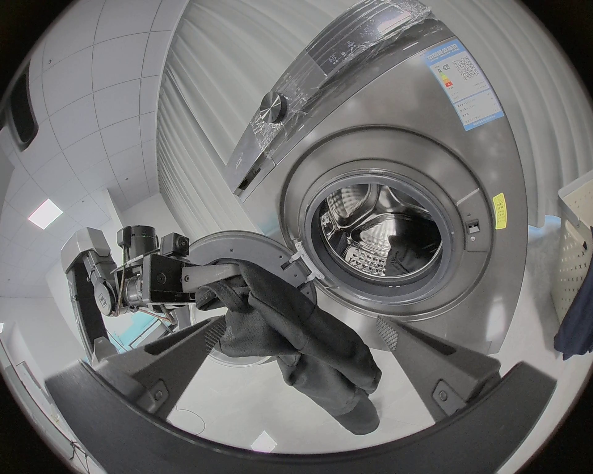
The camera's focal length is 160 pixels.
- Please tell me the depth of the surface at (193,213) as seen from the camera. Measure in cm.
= 232.2
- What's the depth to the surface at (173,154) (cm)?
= 177.8
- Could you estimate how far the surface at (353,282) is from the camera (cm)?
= 42.5
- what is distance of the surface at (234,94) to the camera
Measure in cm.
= 78.9
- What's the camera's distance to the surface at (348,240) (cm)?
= 69.0
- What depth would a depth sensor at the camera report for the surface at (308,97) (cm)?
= 19.8
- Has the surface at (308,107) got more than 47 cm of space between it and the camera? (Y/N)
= N
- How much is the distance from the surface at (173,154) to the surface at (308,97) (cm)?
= 257.1
